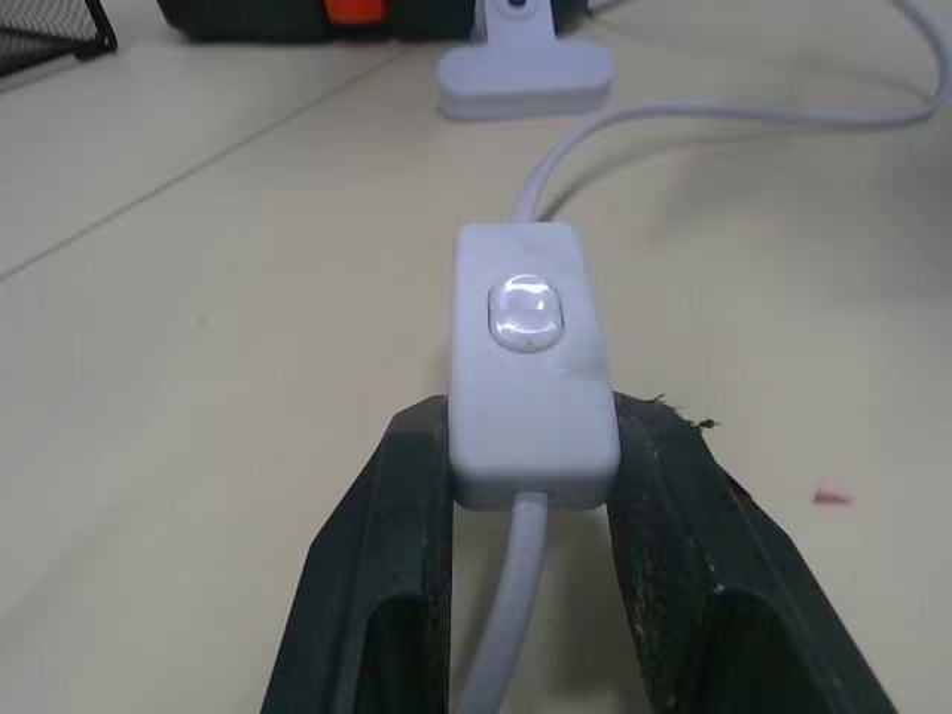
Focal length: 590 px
Prompt: Let me know the depth of the switch. Answer in centimetres.
Response: 8.6cm

Prompt: Let me know whether the switch exceeds 4cm in width. (yes/no)
Response: No

